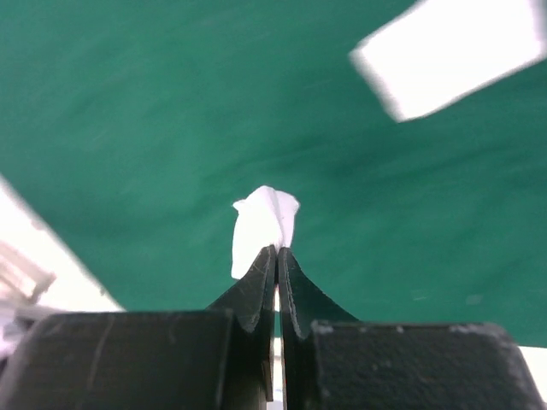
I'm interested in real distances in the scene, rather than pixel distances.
the point at column 81, row 284 / the point at column 505, row 214 distance - 523 millimetres
camera-to-point at column 58, row 230 distance - 410 millimetres
estimated depth of the point at column 115, row 19 - 217 millimetres
more remote of the point at column 216, row 171 and the point at column 81, row 284 - the point at column 81, row 284
the point at column 411, row 290 distance to camera - 277 millimetres
camera depth of the point at column 291, row 172 - 245 millimetres
viewer distance to the point at column 505, row 214 - 211 millimetres
